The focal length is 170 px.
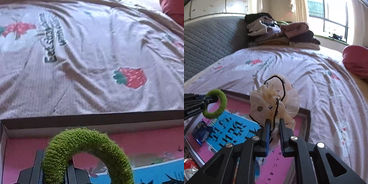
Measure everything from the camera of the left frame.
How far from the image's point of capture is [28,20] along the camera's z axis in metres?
0.409

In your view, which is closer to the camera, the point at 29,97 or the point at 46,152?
the point at 46,152

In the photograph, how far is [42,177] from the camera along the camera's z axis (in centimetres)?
7.8

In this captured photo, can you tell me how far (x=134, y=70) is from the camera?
0.312 metres

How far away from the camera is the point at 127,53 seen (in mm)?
351

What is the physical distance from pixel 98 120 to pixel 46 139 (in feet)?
0.205

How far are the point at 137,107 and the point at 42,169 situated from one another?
0.624 feet

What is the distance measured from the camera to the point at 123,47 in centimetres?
36.7

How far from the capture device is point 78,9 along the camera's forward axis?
1.686ft

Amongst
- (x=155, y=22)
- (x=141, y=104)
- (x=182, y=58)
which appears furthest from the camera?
(x=155, y=22)

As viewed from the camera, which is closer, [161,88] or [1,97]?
[1,97]

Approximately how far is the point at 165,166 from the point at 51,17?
1.451 feet

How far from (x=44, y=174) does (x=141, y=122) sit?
0.151m

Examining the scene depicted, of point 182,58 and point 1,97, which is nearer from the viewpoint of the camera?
point 1,97

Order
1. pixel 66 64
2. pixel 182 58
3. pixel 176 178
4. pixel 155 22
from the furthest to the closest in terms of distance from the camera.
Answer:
1. pixel 155 22
2. pixel 182 58
3. pixel 66 64
4. pixel 176 178

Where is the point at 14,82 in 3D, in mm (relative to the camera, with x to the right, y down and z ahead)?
(-114, -16, 234)

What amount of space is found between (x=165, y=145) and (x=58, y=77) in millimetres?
185

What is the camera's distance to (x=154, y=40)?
0.427 m

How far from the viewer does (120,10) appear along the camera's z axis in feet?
1.881

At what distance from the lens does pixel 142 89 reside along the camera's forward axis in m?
0.280

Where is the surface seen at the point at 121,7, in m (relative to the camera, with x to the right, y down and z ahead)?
(0.131, -0.334, 0.604)

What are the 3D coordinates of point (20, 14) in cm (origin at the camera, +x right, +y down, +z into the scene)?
(-20.2, -24.3, 44.3)

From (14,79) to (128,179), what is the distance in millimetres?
214
